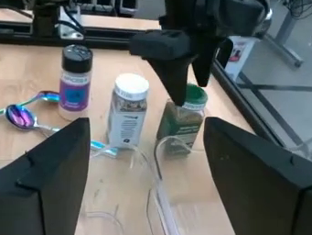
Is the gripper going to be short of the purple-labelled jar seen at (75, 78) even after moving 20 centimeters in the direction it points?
Yes
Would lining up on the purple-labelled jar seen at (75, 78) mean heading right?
No
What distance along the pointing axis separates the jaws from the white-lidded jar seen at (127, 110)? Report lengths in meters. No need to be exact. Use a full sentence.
The fingertips would come level with the white-lidded jar seen at (127, 110) after a forward move of 0.25 meters.
